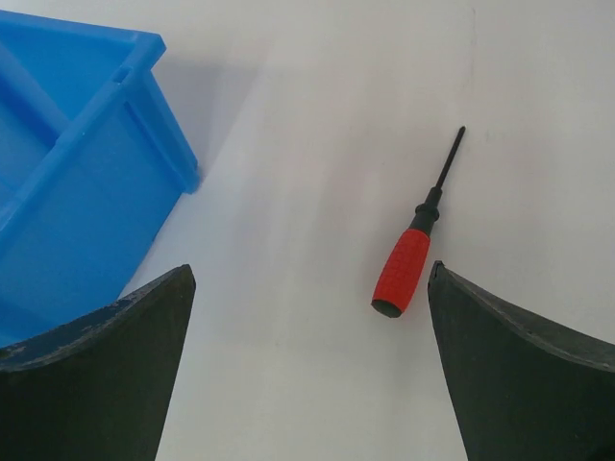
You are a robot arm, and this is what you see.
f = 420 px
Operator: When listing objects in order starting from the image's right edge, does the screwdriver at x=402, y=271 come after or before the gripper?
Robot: before
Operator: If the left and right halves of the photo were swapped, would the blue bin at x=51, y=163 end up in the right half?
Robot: yes
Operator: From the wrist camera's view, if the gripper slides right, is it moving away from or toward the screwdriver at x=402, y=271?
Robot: toward
